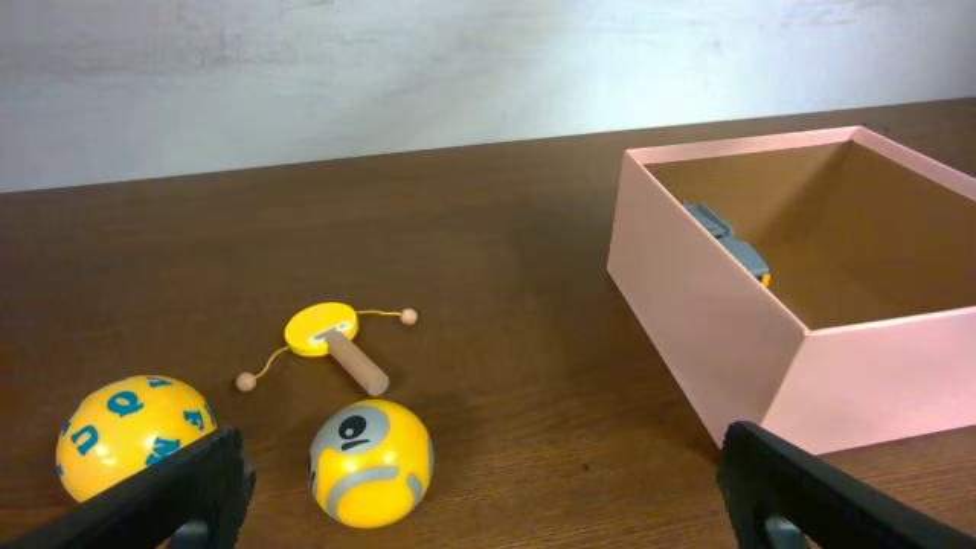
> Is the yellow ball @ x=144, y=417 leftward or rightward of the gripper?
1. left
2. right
1
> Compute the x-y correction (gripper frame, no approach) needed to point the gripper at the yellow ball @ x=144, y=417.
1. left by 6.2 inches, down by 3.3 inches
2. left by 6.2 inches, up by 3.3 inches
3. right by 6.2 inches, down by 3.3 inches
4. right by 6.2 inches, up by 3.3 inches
1
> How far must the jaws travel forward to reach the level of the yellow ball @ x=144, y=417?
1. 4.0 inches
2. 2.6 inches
1
